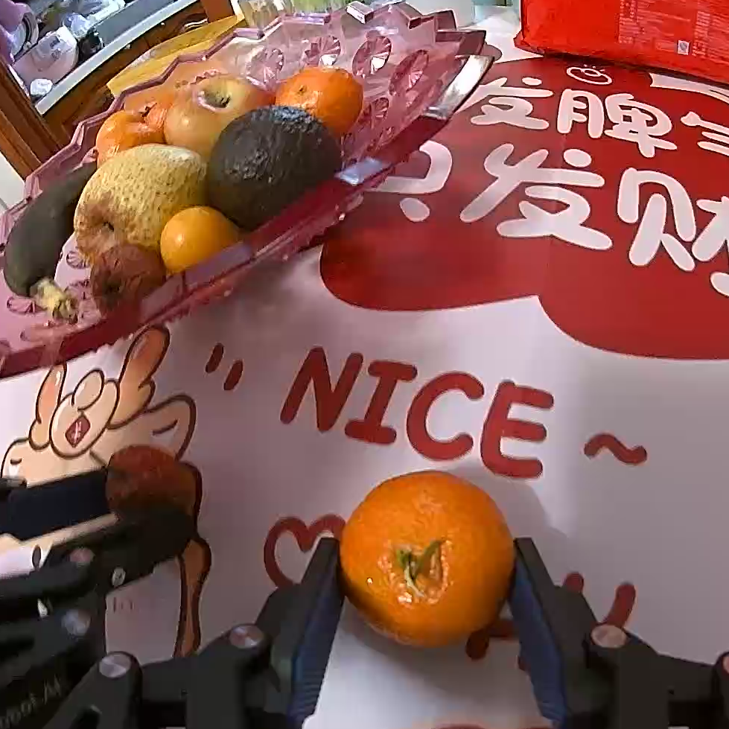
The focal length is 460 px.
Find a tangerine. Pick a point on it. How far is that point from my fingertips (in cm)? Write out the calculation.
Where the fingertips would meet: pixel (429, 556), depth ≈ 12.9 cm
Tangerine: pixel (425, 544), depth ≈ 9.9 cm
Forward = object depth − fingertip depth = 9.9 − 12.9 = -3.0 cm
Right of the fingertips ≈ -0.1 cm
Down from the fingertips ≈ -1.1 cm
Straight-line distance = √(forward² + right² + down²) = √((-3.0)² + (-0.1)² + (-1.1)²) = 3.2 cm
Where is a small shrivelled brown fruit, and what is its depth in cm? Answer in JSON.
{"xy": [127, 272], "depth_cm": 13.7}
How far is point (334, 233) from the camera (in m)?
0.191
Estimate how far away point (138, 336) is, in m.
0.187
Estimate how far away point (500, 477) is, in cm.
14.0
